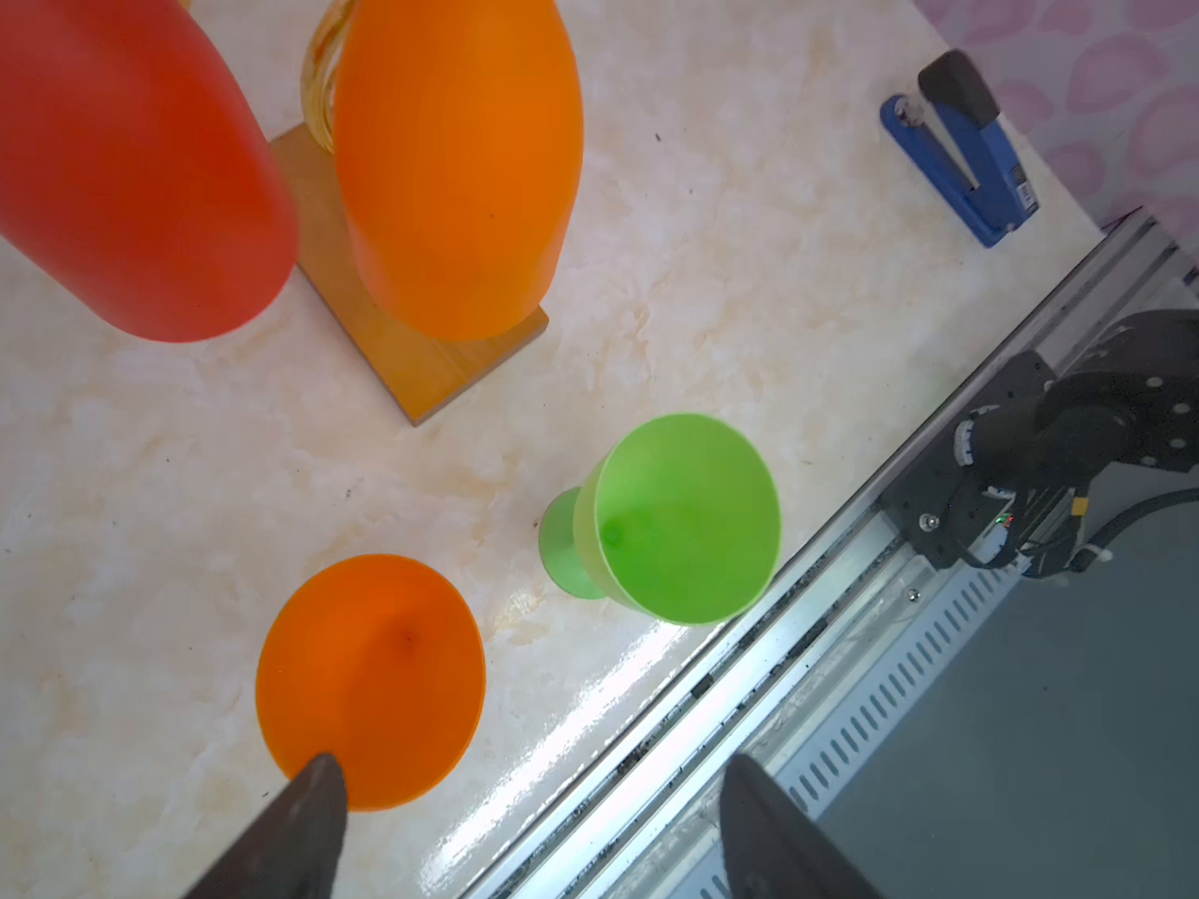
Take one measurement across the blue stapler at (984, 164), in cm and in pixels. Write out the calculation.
Actual size ≈ 14.0 cm
Edge pixels: (918, 82), (1028, 218)
Apparent size = sqrt((1028 - 918)^2 + (218 - 82)^2) = 175 px
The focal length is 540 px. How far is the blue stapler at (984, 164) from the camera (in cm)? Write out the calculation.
Distance from the camera = focal length * actual size / apparent size = 540 * 14.0 / 175 = 43.2 cm
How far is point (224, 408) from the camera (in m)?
0.365
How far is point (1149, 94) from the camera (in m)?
0.472
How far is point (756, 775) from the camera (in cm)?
8.4
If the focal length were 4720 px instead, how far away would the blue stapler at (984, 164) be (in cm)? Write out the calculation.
Distance from the camera = focal length * actual size / apparent size = 4720 * 14.0 / 175 = 377.6 cm
